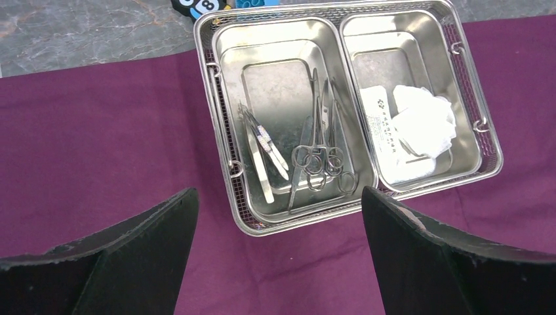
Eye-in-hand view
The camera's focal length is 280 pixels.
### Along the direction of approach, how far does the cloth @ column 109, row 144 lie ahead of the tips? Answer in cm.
14.3 centimeters

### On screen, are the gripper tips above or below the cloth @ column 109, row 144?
below

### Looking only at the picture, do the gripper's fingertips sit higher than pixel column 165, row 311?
yes

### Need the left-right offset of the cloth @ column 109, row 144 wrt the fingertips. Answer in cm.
20.1 centimeters to the left

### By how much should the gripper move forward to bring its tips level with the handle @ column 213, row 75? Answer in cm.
17.9 centimeters

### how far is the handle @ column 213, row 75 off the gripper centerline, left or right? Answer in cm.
7.0 centimeters to the left

